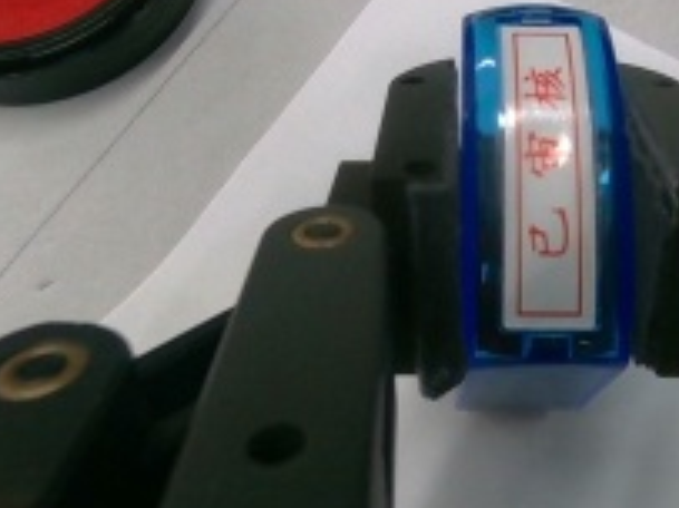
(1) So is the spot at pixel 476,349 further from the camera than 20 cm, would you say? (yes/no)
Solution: No.
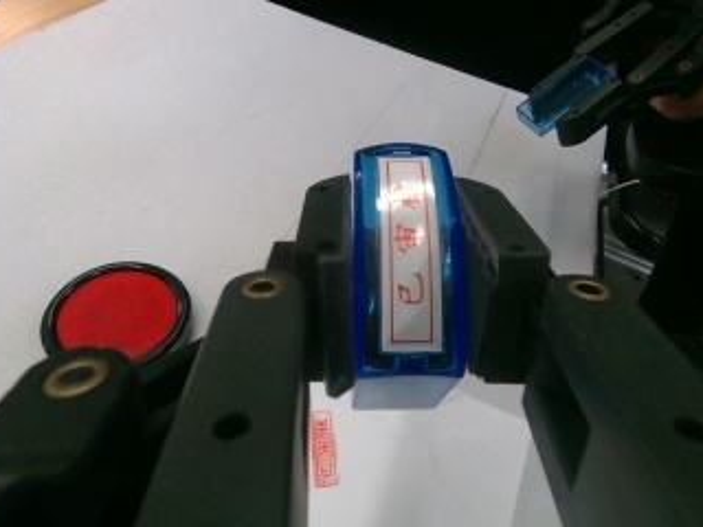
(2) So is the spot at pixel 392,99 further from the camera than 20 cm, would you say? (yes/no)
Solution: Yes.
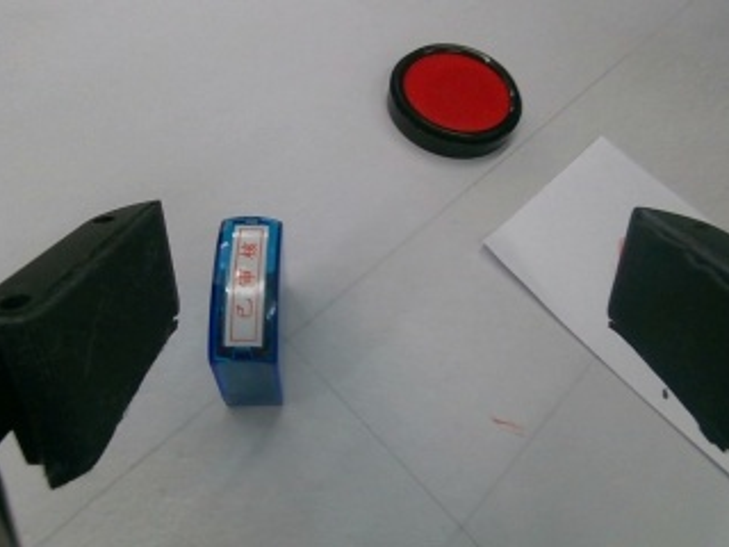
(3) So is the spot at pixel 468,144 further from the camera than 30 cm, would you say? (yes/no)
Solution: No.
